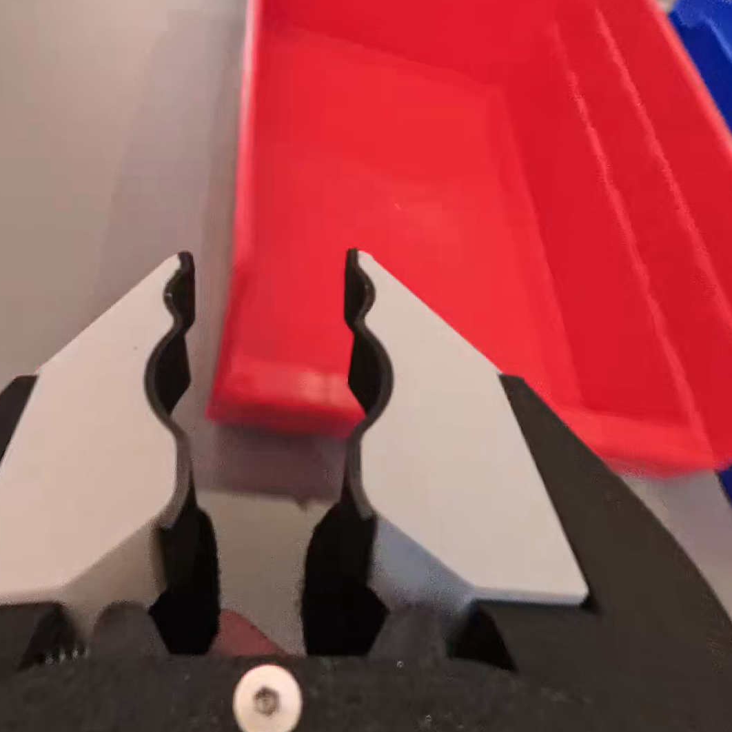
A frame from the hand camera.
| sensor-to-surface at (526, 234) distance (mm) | 348 |
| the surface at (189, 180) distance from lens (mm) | 264 |
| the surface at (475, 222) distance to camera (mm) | 334 |
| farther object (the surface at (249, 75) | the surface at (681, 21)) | surface at (681, 21) |
